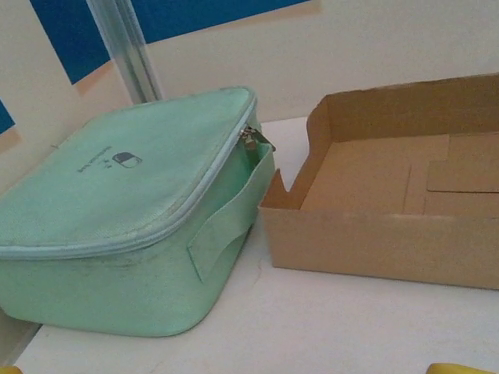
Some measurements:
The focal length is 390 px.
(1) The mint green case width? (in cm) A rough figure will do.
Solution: about 26 cm
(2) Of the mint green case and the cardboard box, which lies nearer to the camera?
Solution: the mint green case
